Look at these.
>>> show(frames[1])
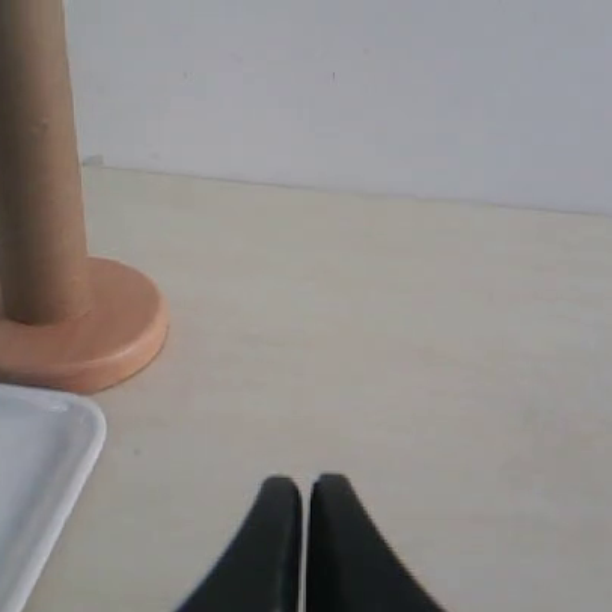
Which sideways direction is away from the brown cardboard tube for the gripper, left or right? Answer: Right.
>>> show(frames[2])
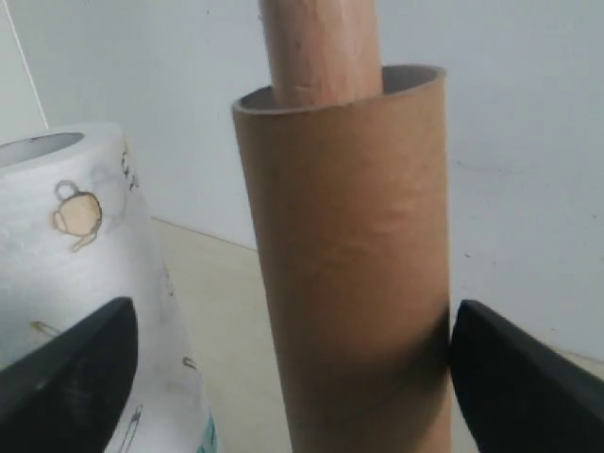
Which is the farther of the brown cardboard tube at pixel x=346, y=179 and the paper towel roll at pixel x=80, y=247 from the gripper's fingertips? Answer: The paper towel roll.
